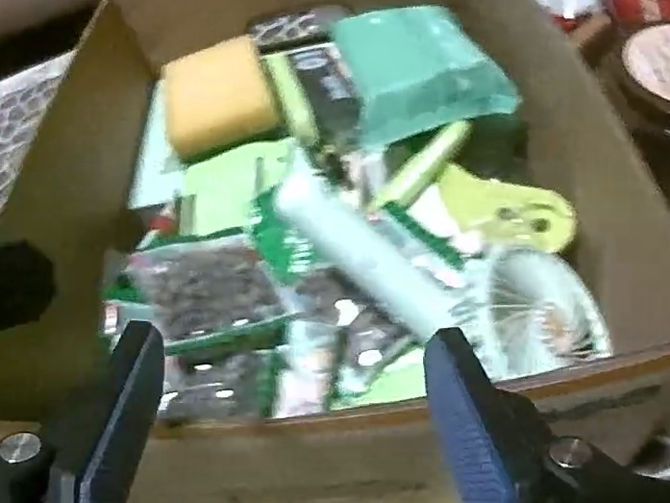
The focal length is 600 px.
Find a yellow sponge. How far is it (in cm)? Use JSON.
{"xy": [219, 103], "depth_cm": 38.6}
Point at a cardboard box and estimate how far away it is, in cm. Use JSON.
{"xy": [358, 467], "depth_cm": 19.1}
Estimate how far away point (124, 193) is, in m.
0.39
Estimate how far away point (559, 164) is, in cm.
28.3
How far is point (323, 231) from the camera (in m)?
0.24
